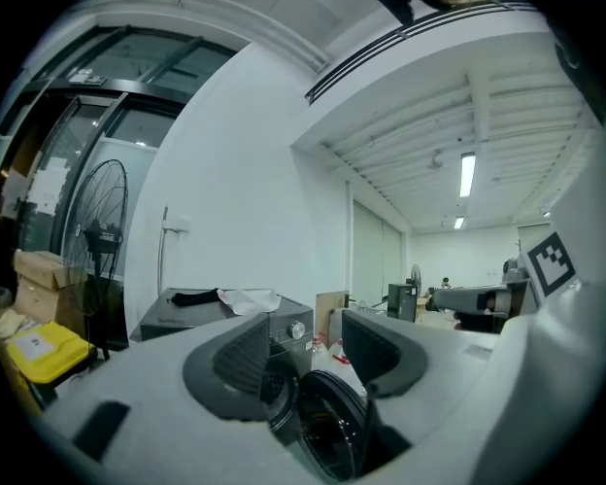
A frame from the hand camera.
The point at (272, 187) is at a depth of 4.3 feet.
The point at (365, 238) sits 8.8 feet from the camera.
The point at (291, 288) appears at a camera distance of 4.5 feet.
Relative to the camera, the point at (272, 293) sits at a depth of 1.7 feet.
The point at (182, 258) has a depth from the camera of 2.7 feet.
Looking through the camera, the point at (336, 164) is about 6.1 feet away.
